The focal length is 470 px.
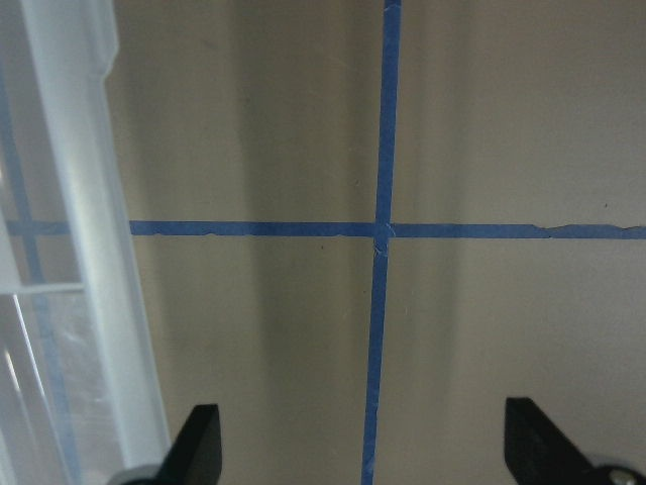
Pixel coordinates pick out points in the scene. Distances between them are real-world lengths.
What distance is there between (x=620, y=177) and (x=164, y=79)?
0.30m

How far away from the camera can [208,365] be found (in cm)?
34.7

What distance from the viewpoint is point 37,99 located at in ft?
0.93

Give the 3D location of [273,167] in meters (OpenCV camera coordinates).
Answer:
(-0.036, -0.046, 0.300)

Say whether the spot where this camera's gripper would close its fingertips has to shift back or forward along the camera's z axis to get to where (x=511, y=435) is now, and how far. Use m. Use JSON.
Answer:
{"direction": "back", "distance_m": 0.018}

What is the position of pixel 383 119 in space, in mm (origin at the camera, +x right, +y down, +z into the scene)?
(34, -75, 291)

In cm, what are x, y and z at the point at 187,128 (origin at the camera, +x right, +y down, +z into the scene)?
(-8.9, -6.9, 29.2)

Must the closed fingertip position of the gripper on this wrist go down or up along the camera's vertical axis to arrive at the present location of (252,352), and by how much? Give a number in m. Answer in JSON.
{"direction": "down", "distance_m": 0.023}

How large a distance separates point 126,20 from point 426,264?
0.791 ft

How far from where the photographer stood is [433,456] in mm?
378

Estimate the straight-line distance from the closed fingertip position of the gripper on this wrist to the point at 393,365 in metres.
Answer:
0.20

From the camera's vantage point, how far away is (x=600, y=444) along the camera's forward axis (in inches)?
14.82

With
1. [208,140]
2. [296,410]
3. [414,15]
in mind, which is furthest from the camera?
[296,410]

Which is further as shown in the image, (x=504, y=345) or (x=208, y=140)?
(x=504, y=345)

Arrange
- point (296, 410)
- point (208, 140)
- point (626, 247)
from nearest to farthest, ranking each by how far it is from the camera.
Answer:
point (208, 140)
point (626, 247)
point (296, 410)

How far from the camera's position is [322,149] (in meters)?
0.30

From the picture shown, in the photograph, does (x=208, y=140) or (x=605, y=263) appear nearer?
(x=208, y=140)

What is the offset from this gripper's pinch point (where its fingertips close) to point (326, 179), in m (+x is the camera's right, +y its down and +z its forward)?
(-0.012, -0.099, 0.144)

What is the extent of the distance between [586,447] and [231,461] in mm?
289

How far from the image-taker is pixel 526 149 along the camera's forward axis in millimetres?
298

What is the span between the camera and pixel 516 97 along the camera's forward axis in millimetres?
288

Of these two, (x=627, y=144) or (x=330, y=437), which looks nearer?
(x=627, y=144)

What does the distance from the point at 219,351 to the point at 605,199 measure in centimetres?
28.8

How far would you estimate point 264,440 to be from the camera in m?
0.37

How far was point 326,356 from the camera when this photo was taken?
1.136 feet

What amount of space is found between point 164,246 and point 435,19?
22.4cm

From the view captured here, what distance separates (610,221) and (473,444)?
200mm
